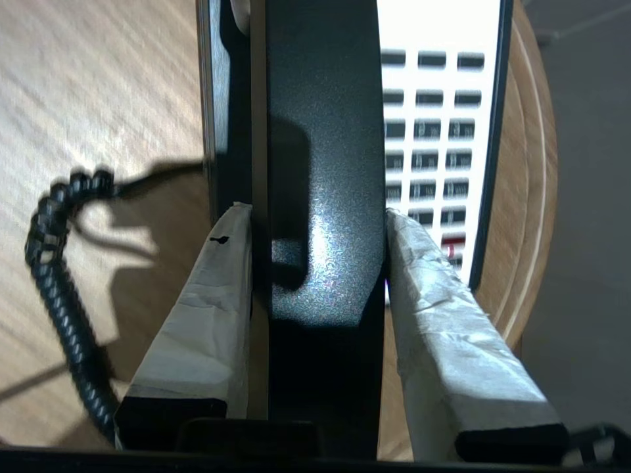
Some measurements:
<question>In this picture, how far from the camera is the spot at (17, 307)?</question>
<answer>21.5 centimetres.</answer>
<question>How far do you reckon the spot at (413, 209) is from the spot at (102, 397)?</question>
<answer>approx 19.5 centimetres</answer>
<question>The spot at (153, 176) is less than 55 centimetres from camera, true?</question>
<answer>yes</answer>
